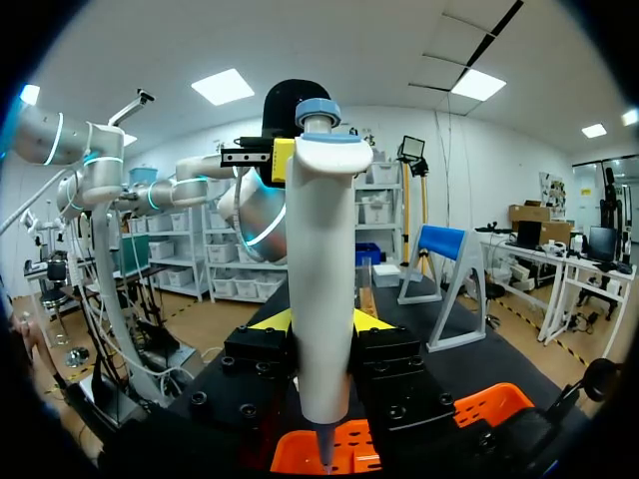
depth of point (460, 141)
(in m)
Answer:
2.45
the depth at point (231, 121) in m?
Answer:
2.74
What's the as-the-crow-flies distance from point (159, 231) to point (439, 320) in m?
Answer:
3.44
How far is point (165, 310) from where the picture was taken in m?
Answer:
1.96
How much distance separates the camera from point (159, 231) in m?
Answer:
2.46
